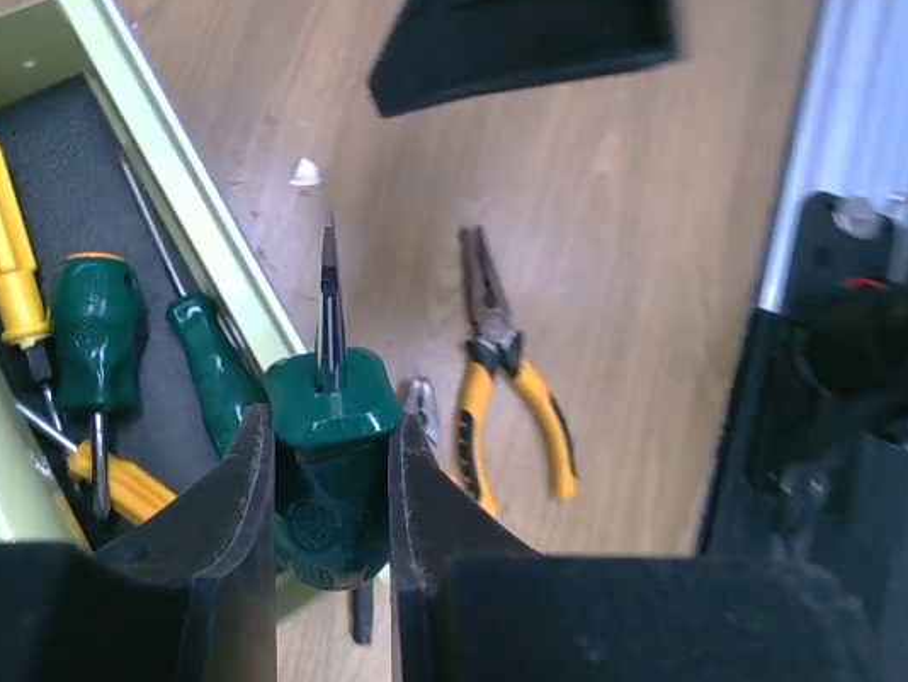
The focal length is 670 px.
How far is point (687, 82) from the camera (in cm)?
43.1
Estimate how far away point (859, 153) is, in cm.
44.4
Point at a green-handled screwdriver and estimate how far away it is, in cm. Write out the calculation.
Pixel: (99, 306)
Endpoints: (98, 252), (98, 514)
Apparent size = 514 - 252 = 262 px
Physical size ≈ 9.7 cm
Distance from the camera = focal length * physical size / apparent size = 670 * 9.7 / 262 = 24.8 cm
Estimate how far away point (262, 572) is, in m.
0.088
